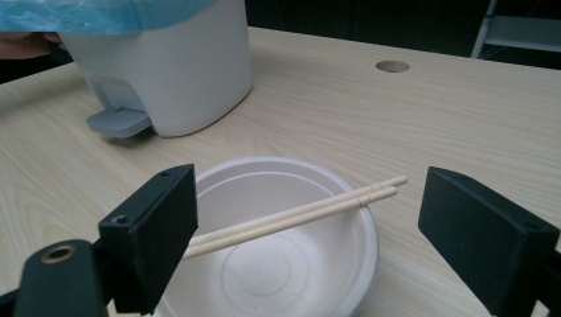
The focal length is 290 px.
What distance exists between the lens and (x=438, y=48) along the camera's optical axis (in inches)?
81.37

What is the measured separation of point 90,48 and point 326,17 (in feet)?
5.296

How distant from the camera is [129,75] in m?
0.278

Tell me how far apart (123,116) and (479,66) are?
47.8 centimetres

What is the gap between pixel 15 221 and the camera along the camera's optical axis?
9.53 inches

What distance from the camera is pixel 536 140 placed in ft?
0.891

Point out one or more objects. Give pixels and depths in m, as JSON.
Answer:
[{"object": "bowl", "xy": [265, 278], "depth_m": 0.184}]

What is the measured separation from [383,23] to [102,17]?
79.27 inches

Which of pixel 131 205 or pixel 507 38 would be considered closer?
pixel 131 205

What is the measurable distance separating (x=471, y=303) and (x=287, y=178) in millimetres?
132

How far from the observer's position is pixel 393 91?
1.215ft

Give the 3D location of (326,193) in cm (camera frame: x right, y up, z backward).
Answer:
(3.1, -2.4, -19.3)

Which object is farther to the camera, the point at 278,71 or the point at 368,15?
the point at 368,15

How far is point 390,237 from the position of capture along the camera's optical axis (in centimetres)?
20.2

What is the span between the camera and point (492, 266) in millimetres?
70

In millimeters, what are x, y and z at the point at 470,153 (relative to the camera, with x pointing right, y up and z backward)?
(176, 4, -264)

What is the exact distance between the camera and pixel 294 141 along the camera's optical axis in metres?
0.300
